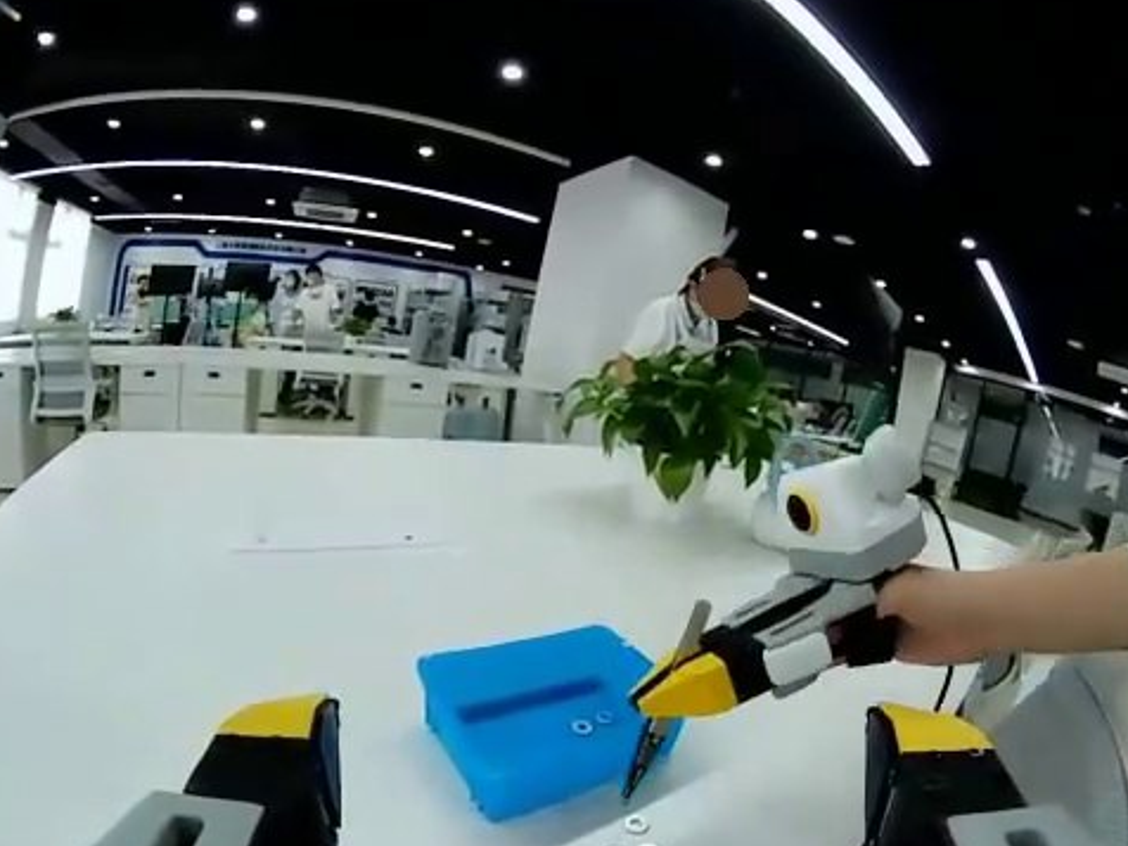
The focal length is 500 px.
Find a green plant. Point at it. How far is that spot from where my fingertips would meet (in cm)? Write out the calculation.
Where the fingertips would meet: pixel (622, 698), depth ≈ 11.6 cm
Green plant: pixel (705, 408), depth ≈ 77.9 cm
Forward = object depth − fingertip depth = 77.9 − 11.6 = 66.3 cm
Right of the fingertips ≈ 14.9 cm
Down from the fingertips ≈ -14.7 cm
Distance = √(forward² + right² + down²) = √(66.3² + 14.9² + (-14.7)²) = 69.5 cm
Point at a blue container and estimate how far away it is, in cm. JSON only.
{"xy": [510, 705], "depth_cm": 35.1}
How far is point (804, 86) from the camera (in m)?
1.969
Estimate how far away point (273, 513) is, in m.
0.575
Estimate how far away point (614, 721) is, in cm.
35.8
